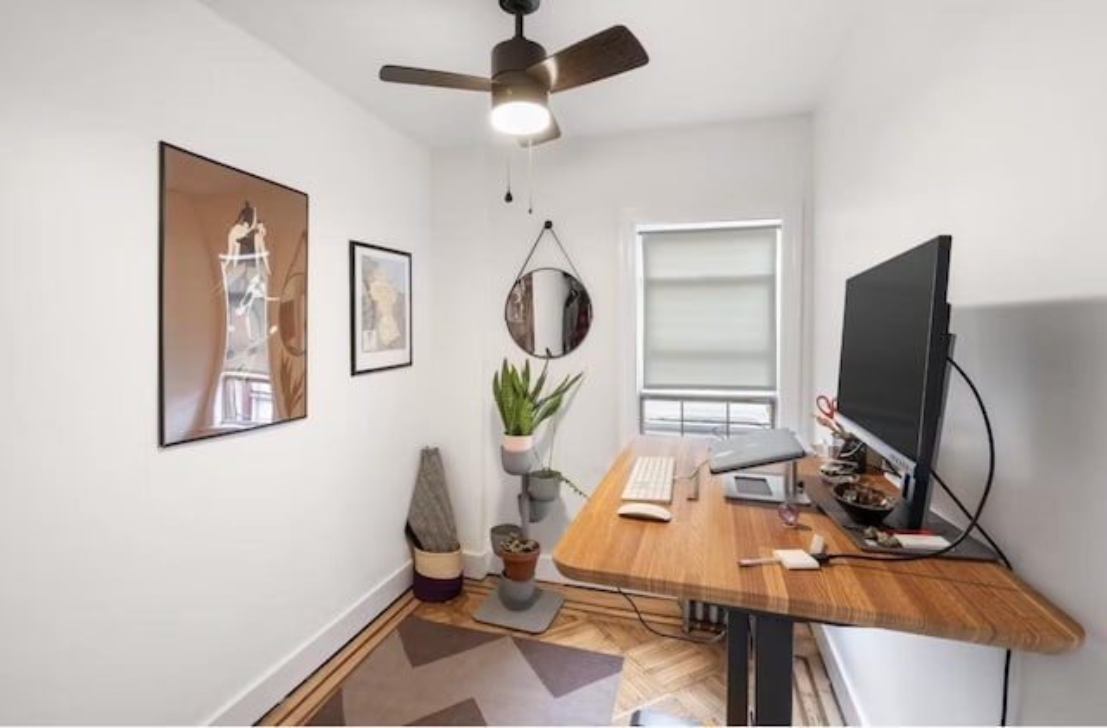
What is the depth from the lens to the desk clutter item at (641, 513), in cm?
118.2
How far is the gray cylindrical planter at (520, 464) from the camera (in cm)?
262.9
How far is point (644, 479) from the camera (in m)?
1.44
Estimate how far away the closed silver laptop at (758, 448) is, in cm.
132.2
